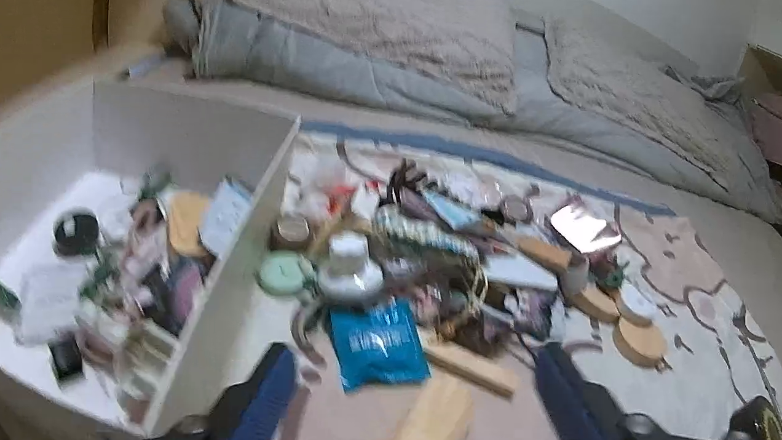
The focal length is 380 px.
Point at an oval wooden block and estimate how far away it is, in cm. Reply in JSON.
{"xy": [642, 345], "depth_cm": 33.2}
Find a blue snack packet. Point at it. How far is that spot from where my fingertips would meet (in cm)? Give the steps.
Where the fingertips would meet: at (411, 347), depth ≈ 13.1 cm
Blue snack packet: at (376, 345), depth ≈ 26.5 cm
Ahead = object depth - fingertip depth = 26.5 - 13.1 = 13.4 cm
Right of the fingertips ≈ -2.5 cm
Down from the fingertips ≈ 3.4 cm
Straight-line distance = √(ahead² + right² + down²) = √(13.4² + (-2.5)² + 3.4²) = 14.0 cm
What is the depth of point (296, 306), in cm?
29.8
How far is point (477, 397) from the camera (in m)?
0.267
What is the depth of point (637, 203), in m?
0.633
